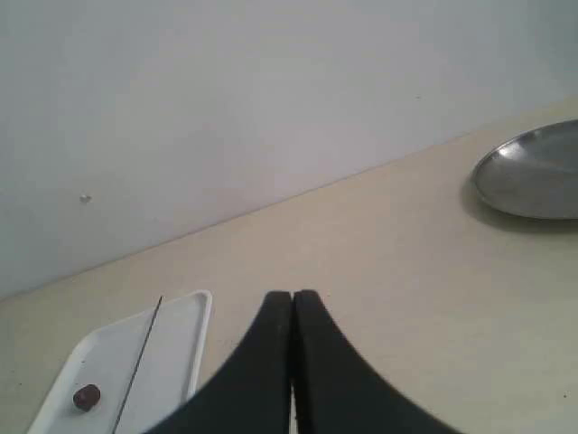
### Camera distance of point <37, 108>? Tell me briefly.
Roughly 25.2 in.

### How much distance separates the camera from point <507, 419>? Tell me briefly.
It's about 11.4 in away.

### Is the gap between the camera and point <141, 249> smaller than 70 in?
Yes.

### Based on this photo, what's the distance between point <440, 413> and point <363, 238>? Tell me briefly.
It's about 9.5 in.

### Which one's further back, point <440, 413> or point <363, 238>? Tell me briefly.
The farther one is point <363, 238>.

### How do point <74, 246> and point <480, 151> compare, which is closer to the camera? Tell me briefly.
Point <480, 151>, it seems.

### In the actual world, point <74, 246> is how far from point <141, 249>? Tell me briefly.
Around 4.4 in.

